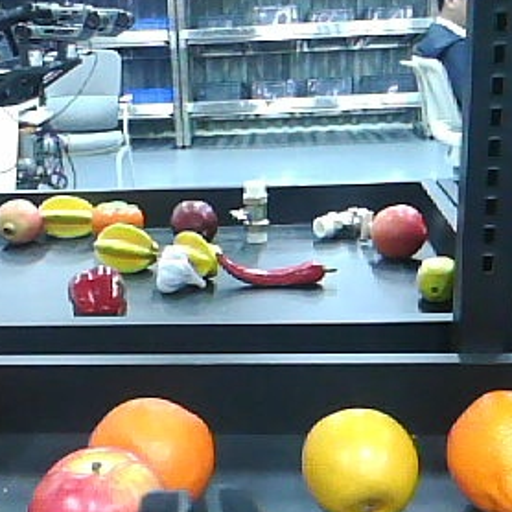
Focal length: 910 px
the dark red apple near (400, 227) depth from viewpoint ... 128.7 cm
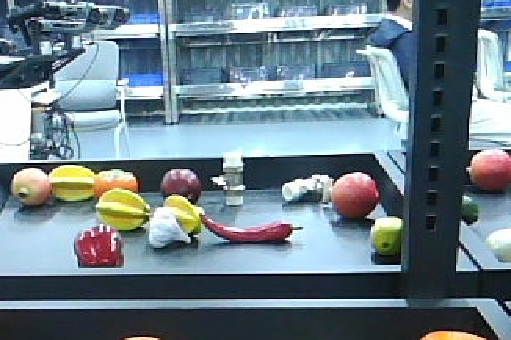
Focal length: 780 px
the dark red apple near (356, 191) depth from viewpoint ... 128.8 cm
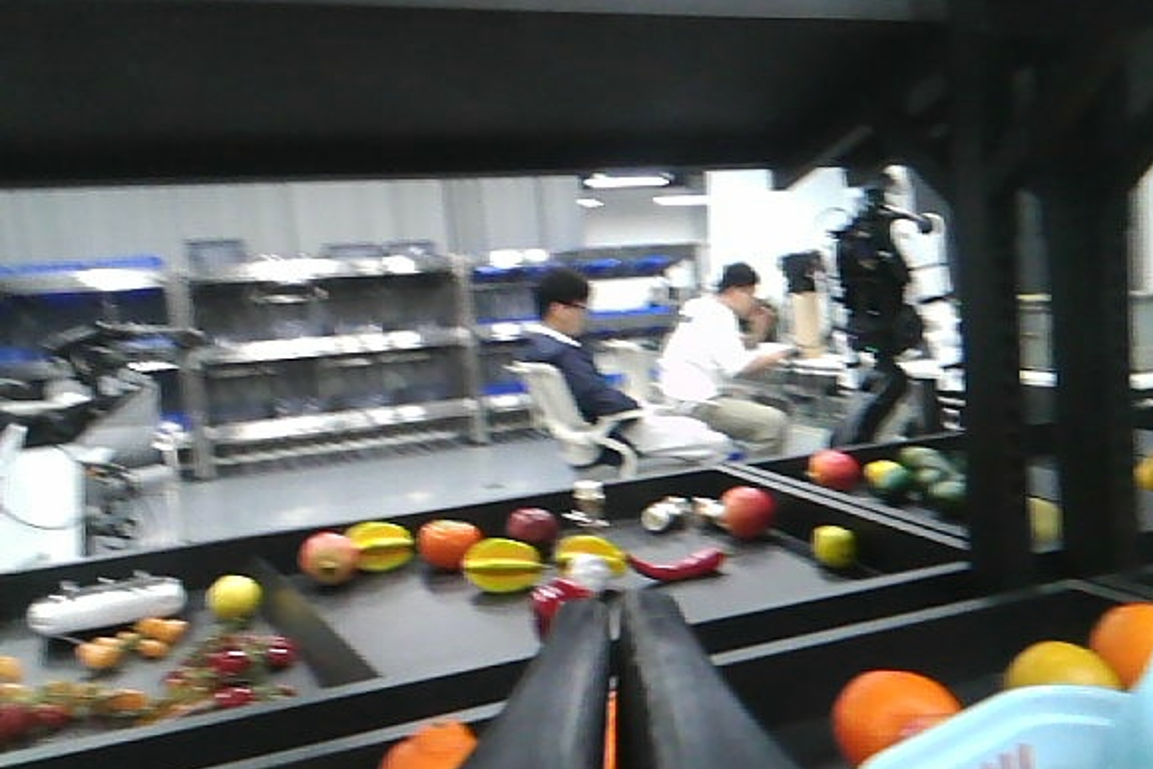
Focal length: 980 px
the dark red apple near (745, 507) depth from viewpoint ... 146.7 cm
